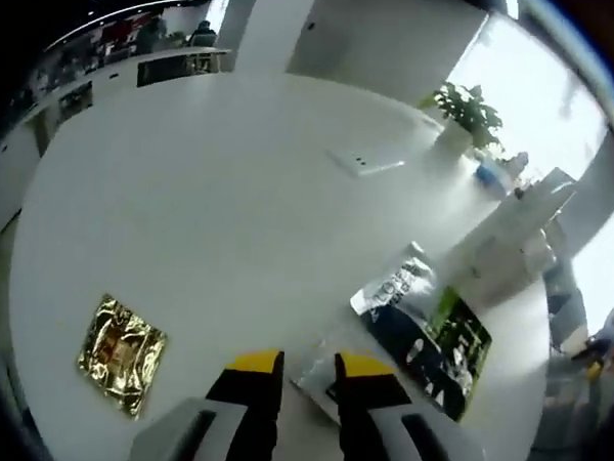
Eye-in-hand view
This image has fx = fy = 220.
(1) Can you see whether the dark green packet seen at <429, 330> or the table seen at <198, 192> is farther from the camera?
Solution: The table.
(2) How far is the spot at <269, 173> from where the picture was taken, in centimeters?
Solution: It's 22cm away.
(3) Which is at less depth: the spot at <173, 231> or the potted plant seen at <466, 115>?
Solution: The spot at <173, 231> sits closer.
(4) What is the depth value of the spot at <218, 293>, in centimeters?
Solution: Around 13cm.
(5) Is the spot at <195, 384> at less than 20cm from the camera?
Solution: Yes
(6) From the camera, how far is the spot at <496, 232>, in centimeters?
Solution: The camera is 17cm from the spot at <496, 232>.
